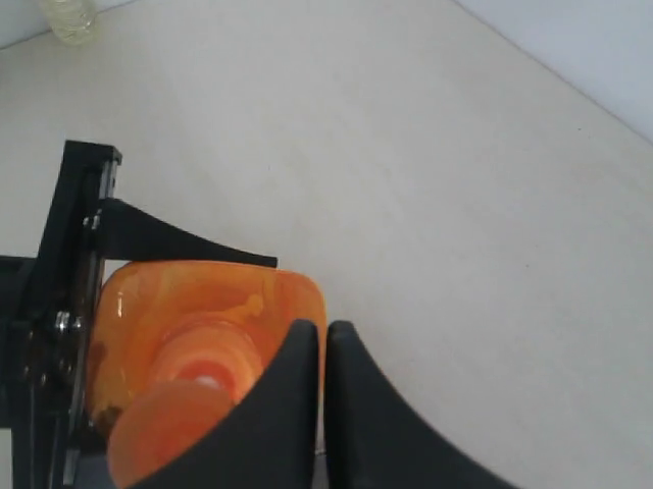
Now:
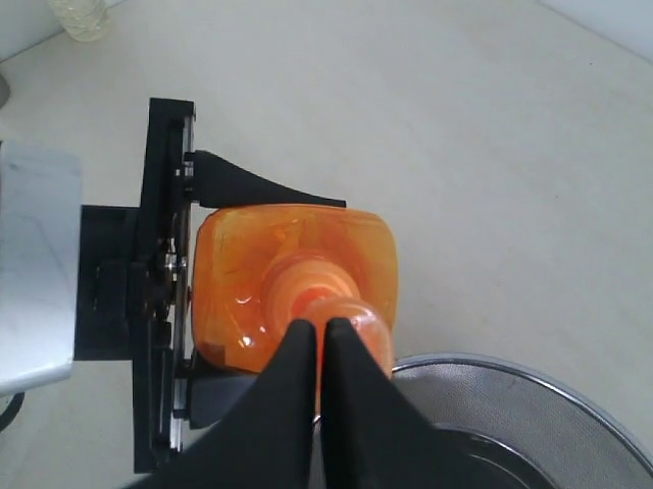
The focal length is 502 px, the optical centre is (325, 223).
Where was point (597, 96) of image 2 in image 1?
[573, 169]
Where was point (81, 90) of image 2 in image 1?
[58, 95]
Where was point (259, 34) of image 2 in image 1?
[247, 60]
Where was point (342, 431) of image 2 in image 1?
on the gripper
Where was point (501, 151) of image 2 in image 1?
[470, 214]
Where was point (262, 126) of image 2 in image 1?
[236, 158]
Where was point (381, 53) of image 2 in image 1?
[365, 96]
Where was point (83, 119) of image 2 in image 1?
[55, 127]
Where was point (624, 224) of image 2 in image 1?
[583, 308]
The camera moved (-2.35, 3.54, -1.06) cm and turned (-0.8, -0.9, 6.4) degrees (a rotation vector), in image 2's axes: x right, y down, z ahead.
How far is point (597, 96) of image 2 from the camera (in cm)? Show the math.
Same point in image 1: (573, 169)
Lens distortion: small
Without the rotation = (573, 169) rotated by (0.8, 0.9, -6.4) degrees = (575, 133)
Parallax in y = 133 - 96 = 37 px
Pixels from centre = 133 - 223 = -90 px
Depth = (focal length * move down - pixels from centre * move ahead) / parallax = (502 * 3.54 - (-90) * (-1.06)) / 37 = (1777.08 - 95.4) / 37 = 1681.68 / 37 = 45.5 cm
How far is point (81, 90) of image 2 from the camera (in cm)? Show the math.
Same point in image 1: (58, 95)
Lens distortion: small
Without the rotation = (58, 95) rotated by (0.8, 0.9, -6.4) degrees = (54, 119)
Parallax in y = 119 - 90 = 29 px
Pixels from centre = 119 - 223 = -104 px
Depth = (focal length * move down - pixels from centre * move ahead) / parallax = (502 * 3.54 - (-104) * (-1.06)) / 29 = (1777.08 - 110.24) / 29 = 1666.84 / 29 = 57.5 cm
